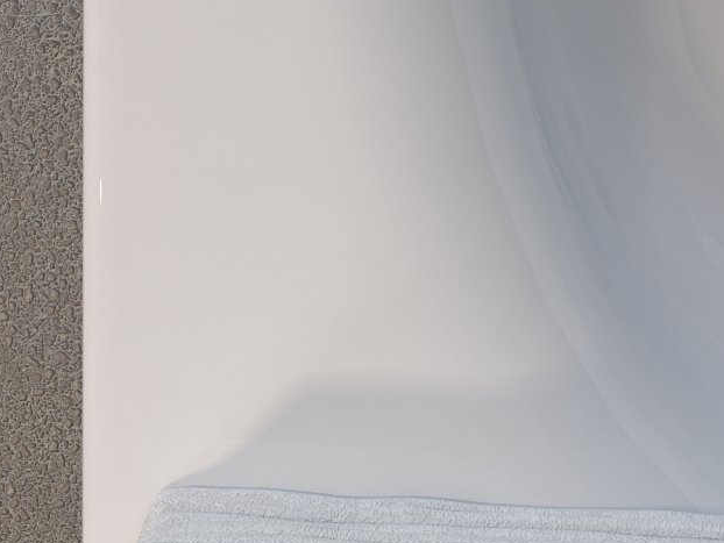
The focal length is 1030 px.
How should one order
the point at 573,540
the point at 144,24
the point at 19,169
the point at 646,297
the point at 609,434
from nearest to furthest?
the point at 573,540
the point at 144,24
the point at 609,434
the point at 646,297
the point at 19,169

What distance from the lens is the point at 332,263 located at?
456 mm

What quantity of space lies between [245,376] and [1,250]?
22.3 inches

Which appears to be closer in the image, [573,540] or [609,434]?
[573,540]

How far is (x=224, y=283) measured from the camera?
17.8 inches

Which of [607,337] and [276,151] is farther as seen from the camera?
[607,337]

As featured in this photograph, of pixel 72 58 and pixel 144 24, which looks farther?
pixel 72 58

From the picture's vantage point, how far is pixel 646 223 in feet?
2.54

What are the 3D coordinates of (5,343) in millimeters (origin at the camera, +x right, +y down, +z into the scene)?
(-331, 67, 939)

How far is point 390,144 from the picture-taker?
1.51ft

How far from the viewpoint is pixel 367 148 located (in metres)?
0.46

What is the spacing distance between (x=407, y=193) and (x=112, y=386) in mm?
156

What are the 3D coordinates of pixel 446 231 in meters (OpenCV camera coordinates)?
(0.04, -0.02, 0.47)

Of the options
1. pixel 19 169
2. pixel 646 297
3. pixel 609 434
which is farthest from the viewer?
pixel 19 169

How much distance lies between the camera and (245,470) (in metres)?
0.45

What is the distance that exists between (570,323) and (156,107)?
217 millimetres

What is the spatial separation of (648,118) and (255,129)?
52 cm

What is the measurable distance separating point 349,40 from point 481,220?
101 mm

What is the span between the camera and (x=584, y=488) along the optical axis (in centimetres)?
47

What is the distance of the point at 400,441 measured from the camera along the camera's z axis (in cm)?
46

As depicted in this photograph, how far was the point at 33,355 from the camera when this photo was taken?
941 mm

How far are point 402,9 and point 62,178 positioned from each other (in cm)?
56

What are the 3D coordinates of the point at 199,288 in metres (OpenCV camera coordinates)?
(-0.07, 0.01, 0.45)
